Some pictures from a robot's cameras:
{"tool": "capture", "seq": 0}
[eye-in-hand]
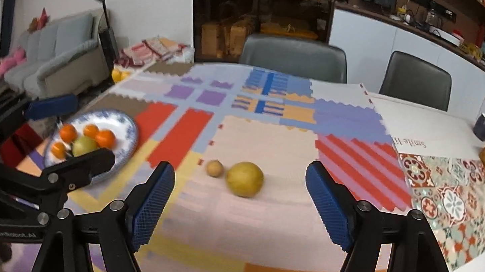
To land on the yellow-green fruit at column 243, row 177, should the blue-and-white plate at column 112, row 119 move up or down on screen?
down

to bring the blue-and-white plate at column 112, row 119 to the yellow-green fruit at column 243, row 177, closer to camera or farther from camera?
closer

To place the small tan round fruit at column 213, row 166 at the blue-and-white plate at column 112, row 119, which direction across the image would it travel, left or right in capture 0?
left

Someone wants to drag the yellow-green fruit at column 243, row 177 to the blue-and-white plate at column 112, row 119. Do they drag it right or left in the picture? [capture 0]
left

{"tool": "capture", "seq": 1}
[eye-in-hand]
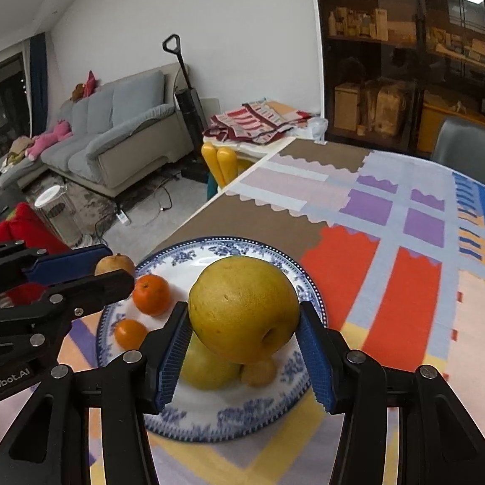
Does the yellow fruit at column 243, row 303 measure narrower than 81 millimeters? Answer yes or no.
yes

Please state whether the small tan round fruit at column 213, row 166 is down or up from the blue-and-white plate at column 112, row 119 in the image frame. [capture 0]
down

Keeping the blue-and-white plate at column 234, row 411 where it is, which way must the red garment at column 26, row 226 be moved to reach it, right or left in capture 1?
right

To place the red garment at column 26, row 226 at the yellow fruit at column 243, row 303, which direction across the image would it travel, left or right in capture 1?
right

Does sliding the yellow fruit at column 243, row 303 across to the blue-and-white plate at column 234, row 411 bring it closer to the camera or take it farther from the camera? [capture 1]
farther

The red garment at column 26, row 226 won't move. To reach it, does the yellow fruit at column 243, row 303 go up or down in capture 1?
up

